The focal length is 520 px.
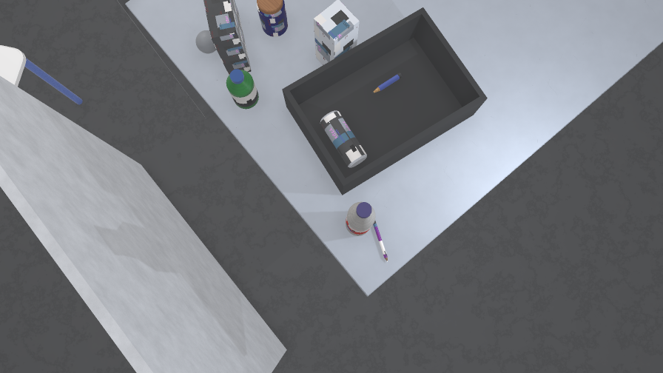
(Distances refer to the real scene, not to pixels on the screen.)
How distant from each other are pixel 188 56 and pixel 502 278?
151.9 cm

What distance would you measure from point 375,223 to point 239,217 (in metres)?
1.075

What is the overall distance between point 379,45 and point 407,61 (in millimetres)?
110

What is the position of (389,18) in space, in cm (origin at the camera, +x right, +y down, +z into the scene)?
(14.8, -42.7, 133.5)

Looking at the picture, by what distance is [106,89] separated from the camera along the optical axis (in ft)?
7.512

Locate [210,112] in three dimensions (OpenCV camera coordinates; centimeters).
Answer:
(-51.6, -31.4, 223.5)

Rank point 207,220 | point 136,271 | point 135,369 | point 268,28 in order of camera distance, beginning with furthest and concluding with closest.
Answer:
point 207,220, point 268,28, point 136,271, point 135,369

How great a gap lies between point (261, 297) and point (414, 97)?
3.867ft

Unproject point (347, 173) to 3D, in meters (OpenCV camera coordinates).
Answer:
(0.038, -0.031, 1.258)

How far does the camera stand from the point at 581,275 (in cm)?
214.7

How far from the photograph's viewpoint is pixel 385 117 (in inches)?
50.56

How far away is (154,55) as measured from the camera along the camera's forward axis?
2320mm

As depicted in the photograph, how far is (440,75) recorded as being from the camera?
51.22 inches

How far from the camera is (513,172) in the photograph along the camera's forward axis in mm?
2226

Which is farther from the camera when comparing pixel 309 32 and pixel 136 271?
pixel 309 32

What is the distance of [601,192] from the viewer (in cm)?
221.1

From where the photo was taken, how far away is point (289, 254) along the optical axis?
2.161 meters

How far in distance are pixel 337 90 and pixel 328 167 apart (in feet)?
0.734

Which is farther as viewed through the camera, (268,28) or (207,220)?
(207,220)

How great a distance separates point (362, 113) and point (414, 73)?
16.5 centimetres

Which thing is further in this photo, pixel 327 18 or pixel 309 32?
pixel 309 32

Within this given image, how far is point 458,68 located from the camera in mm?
1192

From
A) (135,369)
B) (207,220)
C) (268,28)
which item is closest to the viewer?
(135,369)
